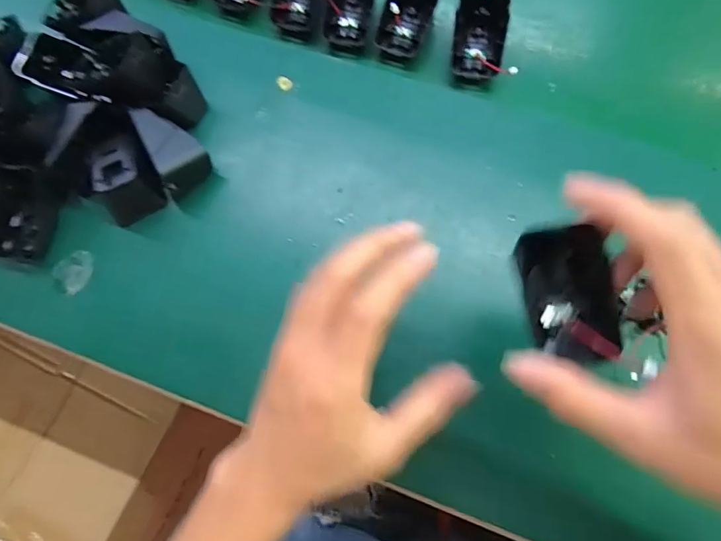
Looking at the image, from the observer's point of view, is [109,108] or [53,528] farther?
[53,528]

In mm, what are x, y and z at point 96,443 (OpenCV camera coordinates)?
(-353, 229, 674)

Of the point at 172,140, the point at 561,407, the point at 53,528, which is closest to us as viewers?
the point at 561,407

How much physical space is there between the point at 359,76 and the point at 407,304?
206 millimetres

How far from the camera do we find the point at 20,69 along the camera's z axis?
369 millimetres

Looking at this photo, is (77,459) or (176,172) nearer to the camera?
(176,172)

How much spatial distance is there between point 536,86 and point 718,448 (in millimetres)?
311

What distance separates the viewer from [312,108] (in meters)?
0.388

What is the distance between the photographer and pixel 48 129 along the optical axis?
1.163 ft

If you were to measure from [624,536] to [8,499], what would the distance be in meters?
0.705

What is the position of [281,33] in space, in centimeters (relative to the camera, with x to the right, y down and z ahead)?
(-7.2, -22.0, 42.5)

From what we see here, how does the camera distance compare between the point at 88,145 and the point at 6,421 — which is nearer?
the point at 88,145

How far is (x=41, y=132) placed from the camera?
352 mm

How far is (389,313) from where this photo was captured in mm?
220

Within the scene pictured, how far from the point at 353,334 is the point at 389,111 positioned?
0.241 m

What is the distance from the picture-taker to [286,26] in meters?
0.423

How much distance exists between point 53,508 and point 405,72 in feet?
2.212

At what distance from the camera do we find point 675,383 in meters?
0.187

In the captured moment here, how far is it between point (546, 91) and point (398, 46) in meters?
0.134

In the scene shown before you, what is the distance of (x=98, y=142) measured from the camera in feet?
1.203

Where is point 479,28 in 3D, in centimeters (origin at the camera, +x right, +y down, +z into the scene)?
(10.2, -20.8, 38.7)

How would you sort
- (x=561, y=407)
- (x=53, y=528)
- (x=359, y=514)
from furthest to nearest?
(x=53, y=528) > (x=359, y=514) > (x=561, y=407)

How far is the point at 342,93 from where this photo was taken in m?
0.397
